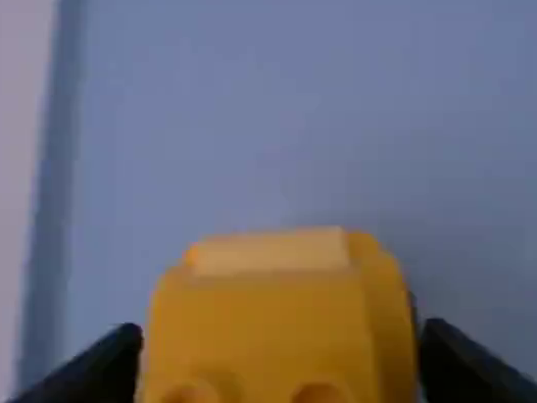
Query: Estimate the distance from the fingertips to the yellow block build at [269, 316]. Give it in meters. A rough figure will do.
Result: 0.03 meters
